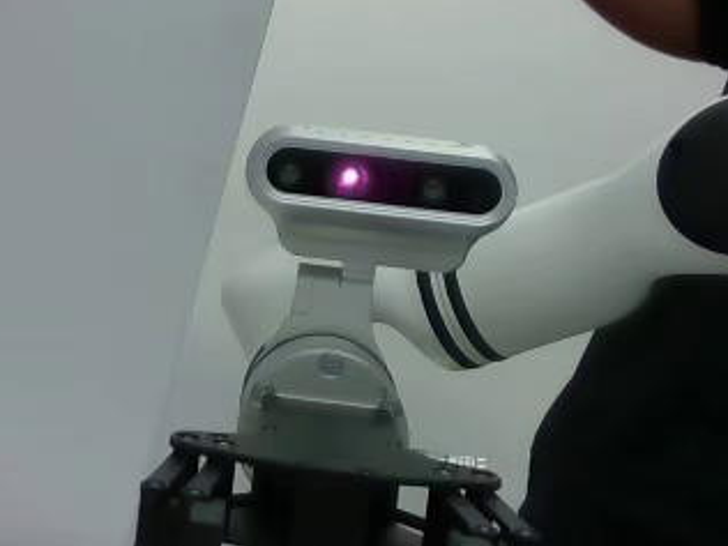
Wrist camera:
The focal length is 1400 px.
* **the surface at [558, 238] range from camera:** 66 cm.
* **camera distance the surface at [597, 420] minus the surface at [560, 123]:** -120 cm.
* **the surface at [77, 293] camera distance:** 87 cm.
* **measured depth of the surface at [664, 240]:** 62 cm.
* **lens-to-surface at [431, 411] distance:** 226 cm.
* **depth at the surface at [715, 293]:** 86 cm.
